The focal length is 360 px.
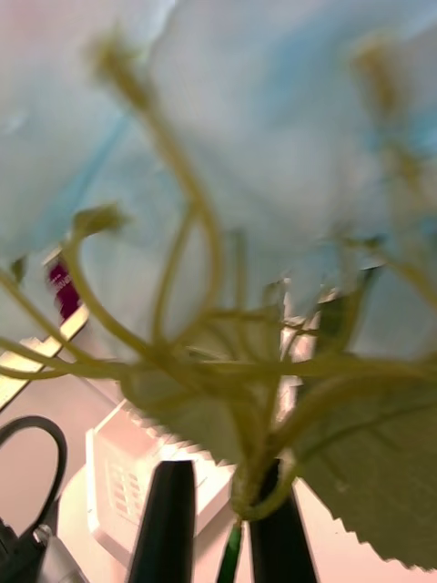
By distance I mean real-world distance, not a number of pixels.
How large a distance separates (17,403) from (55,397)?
19.9 cm

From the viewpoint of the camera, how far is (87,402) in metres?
2.196

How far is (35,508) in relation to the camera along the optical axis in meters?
2.253

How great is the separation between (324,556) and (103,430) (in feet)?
1.430

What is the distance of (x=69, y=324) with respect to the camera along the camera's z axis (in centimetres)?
187.7

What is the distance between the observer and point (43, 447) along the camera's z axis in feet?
7.173

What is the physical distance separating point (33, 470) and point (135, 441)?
6.499 ft

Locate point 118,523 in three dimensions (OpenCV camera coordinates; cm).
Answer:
(-12.7, 30.7, 47.1)

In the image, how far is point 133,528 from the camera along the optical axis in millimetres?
484

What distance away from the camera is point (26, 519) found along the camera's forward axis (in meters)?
2.250

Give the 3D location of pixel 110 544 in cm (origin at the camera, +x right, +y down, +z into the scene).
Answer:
(-12.7, 31.0, 43.5)

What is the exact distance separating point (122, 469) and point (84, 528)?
16.0cm

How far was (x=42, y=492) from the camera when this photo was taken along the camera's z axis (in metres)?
2.247

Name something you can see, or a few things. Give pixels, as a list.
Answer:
- blue flower (228, 119)

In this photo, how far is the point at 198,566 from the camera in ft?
1.452
